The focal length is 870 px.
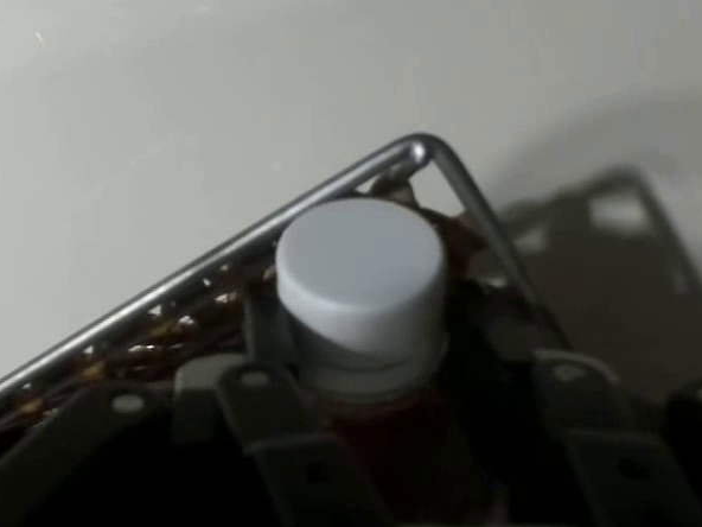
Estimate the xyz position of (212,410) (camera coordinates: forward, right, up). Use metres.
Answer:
(0.124, -0.020, -0.021)

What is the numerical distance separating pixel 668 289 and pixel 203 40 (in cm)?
16.7

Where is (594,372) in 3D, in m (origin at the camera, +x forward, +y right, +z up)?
(0.137, 0.035, -0.016)

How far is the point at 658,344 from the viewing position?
30.4 centimetres

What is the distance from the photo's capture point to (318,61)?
0.883 ft

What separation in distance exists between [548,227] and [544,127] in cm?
3.2

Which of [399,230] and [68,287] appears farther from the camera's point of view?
[68,287]

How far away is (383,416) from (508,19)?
15.2 centimetres

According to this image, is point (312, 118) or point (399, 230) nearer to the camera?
point (399, 230)

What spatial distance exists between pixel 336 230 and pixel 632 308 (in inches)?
6.62

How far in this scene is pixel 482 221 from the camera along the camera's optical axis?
0.611 feet

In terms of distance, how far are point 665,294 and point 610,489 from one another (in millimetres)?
211

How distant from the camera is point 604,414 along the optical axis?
0.402 ft

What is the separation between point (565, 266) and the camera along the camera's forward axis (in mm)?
294

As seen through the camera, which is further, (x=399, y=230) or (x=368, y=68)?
(x=368, y=68)

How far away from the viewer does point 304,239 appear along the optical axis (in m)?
0.159

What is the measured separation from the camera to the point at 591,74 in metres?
0.273

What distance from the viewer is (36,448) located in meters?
0.104

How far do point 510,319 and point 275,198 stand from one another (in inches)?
5.54

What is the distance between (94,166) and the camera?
0.276 meters

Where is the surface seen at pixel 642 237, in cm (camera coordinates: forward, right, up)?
(29.2, 9.0, 0.8)
